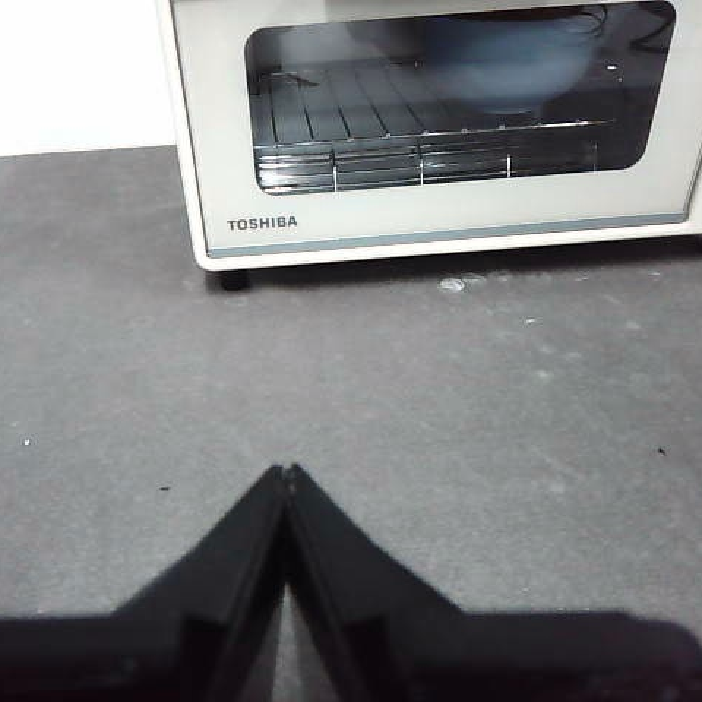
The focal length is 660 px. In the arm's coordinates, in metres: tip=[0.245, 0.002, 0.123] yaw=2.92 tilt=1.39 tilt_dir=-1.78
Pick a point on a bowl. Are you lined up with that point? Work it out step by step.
Bowl: at (506, 63)
Spot straight below the gripper: below the image
Gap right in the image ≈ 0.118 m
Gap up in the image ≈ 0.291 m
Image right, in the arm's axes = (cos(yaw), sin(yaw)) = (cos(2.92), sin(2.92)) = (-0.976, 0.220)
Image up, in the arm's axes = (-sin(yaw), cos(yaw)) = (-0.220, -0.976)
Move = gap right × image right + gap up × image up = 0.118 × (-0.976, 0.220) + 0.291 × (-0.220, -0.976) = (-0.179, -0.258) m
Goal = tip + move = (0.245, 0.002) + (-0.179, -0.258) = (0.066, -0.256) m
Distance to move = √((-0.179)² + (-0.258)²) = 0.314 m
Lined up (within 0.02 m)? 0.314 ≥ 0.02, so no
